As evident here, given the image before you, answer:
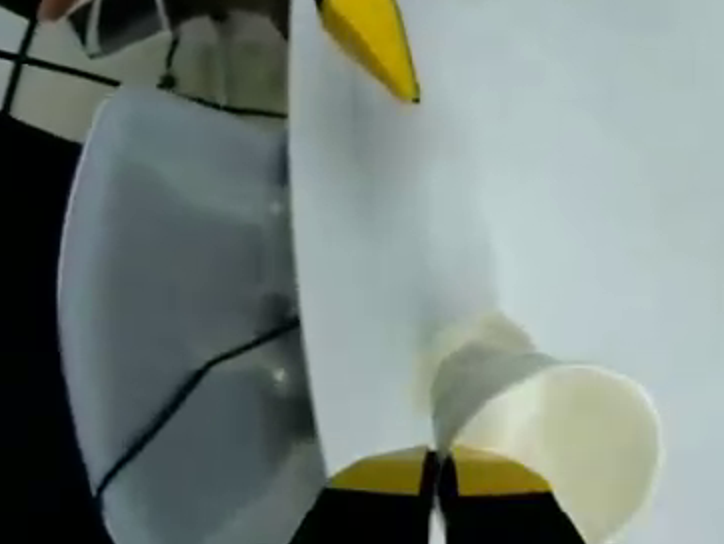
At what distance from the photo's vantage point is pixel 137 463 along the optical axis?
0.781ft

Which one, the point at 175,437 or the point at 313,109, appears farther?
the point at 313,109

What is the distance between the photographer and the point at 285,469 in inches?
13.79

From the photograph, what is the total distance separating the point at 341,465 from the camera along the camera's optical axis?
1.101ft

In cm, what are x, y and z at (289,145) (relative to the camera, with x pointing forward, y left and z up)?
(36.5, 6.8, 11.2)

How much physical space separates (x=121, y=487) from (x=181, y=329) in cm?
12.5

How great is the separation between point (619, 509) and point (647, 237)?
0.291 meters

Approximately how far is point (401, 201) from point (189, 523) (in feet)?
1.002

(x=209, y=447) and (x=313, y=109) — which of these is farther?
(x=313, y=109)

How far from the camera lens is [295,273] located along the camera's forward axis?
35.1cm

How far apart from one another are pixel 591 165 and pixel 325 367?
28.5 cm

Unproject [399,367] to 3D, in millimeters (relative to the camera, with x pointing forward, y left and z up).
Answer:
(333, -29, -76)

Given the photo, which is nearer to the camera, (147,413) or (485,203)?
(147,413)

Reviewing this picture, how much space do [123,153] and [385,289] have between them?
223 mm

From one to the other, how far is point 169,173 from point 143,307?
0.095 metres

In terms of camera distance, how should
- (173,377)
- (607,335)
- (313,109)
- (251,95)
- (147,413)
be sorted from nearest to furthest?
1. (147,413)
2. (173,377)
3. (607,335)
4. (313,109)
5. (251,95)

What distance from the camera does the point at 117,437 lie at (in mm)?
231

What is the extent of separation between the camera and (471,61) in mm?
340

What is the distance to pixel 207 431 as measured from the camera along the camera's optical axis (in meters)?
0.297

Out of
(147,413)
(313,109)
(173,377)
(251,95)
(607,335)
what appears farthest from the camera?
(251,95)

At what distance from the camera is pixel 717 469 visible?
28.1 cm

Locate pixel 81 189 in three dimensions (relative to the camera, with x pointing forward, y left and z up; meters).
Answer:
(0.221, 0.180, 0.049)

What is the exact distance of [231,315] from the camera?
33.5cm
